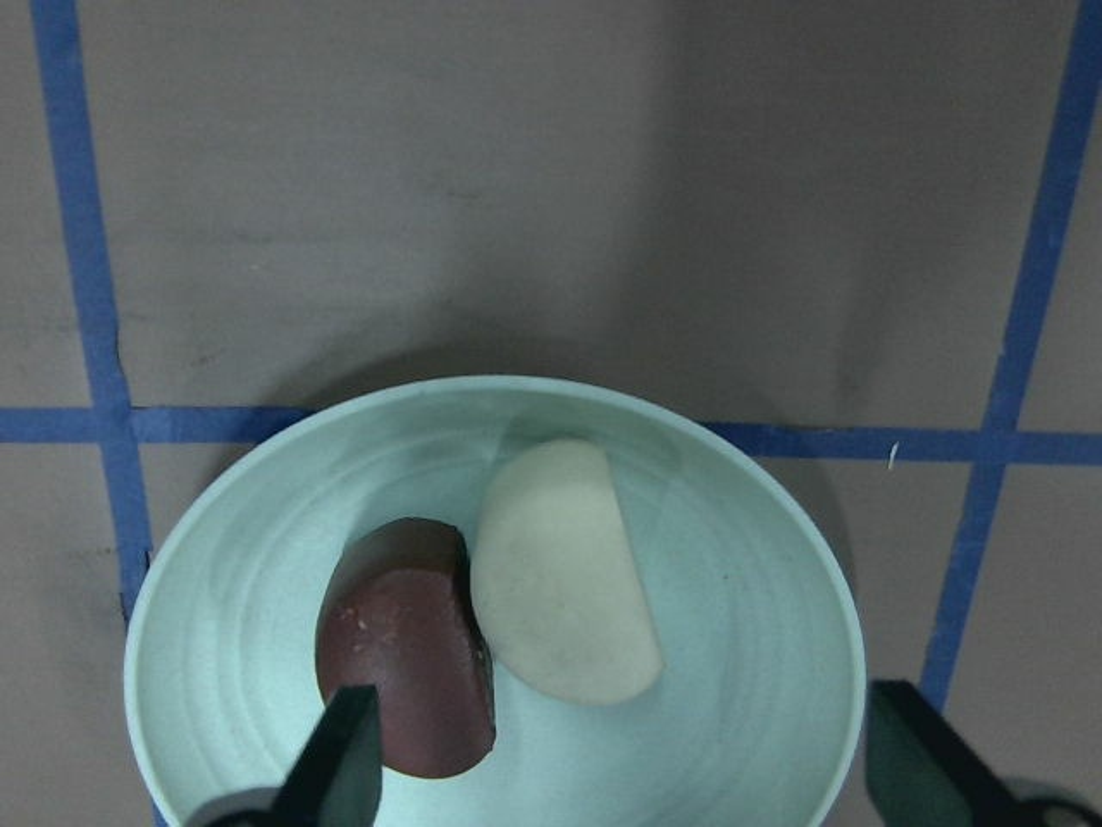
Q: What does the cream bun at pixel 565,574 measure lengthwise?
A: 6.4 centimetres
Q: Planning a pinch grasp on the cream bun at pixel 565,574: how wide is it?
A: 3.9 centimetres
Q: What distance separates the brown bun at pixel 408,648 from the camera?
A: 18.9 centimetres
